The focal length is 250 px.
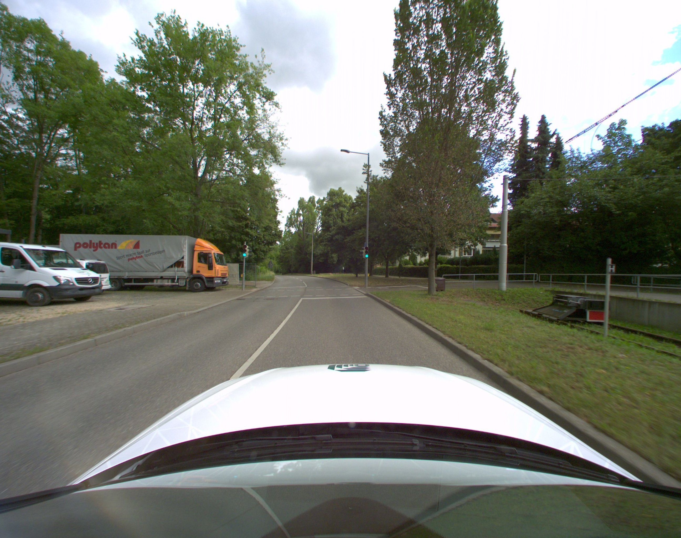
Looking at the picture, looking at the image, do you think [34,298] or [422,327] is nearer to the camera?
[422,327]

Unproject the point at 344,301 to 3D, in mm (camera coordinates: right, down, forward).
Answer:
(-25, 1559, 11765)

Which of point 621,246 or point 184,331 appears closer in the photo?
point 184,331

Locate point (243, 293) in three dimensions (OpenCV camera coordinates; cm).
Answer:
(-646, 163, 1611)

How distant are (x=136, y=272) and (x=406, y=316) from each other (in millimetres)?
16696

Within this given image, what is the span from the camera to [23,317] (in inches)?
288

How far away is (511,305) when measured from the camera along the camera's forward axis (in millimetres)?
12744

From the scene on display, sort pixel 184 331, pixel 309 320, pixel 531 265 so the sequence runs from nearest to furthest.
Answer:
1. pixel 184 331
2. pixel 309 320
3. pixel 531 265

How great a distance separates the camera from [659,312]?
8.63 meters

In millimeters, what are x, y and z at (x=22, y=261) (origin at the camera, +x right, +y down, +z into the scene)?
(-11556, -203, 9129)

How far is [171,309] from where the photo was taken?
9.45 m

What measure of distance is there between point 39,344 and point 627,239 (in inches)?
1130

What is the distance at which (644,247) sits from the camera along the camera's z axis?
18093 mm

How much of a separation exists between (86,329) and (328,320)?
5.88 meters

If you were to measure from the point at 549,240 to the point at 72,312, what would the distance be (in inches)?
1080

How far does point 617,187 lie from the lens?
16.7m

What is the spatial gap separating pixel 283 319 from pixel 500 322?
5899 millimetres

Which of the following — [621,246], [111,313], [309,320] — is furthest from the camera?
[621,246]

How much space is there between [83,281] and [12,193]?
22.5 metres

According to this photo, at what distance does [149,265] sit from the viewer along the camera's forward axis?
51.4 feet

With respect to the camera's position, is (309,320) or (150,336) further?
(309,320)

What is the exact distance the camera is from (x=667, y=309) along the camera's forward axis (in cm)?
836

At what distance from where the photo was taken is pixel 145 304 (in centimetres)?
1026
